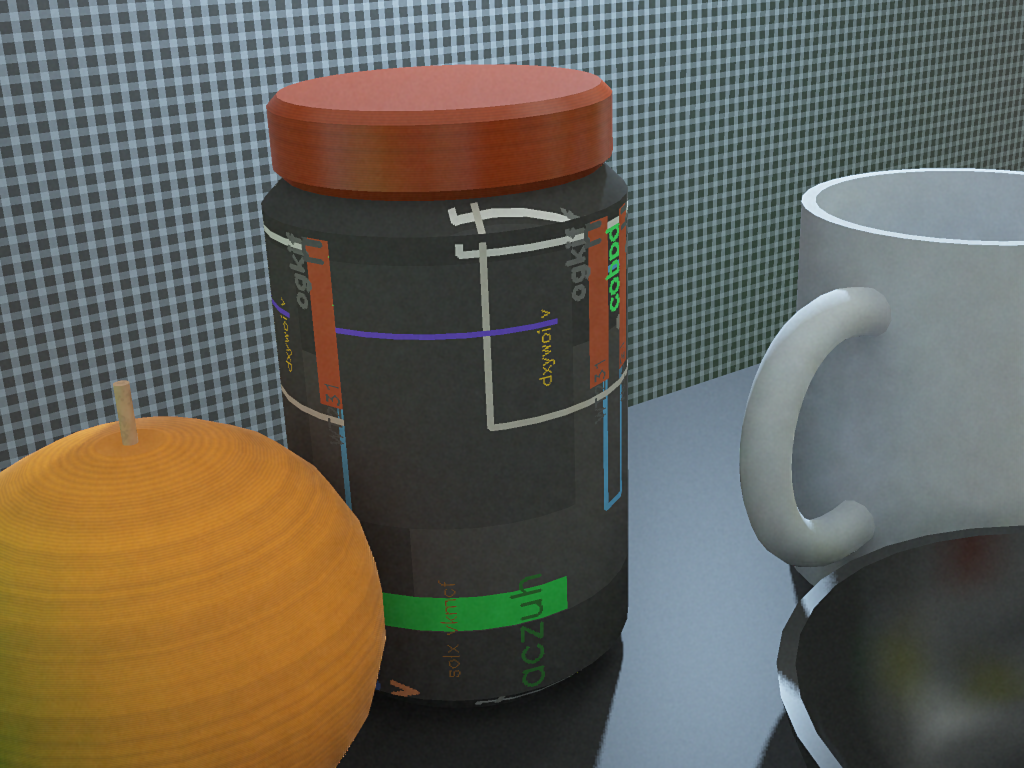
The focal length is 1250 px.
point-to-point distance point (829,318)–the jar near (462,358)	0.073 meters
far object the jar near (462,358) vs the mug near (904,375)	the mug
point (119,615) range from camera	0.177 meters
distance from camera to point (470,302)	0.212 meters
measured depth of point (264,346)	0.651 meters
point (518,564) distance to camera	0.233 meters
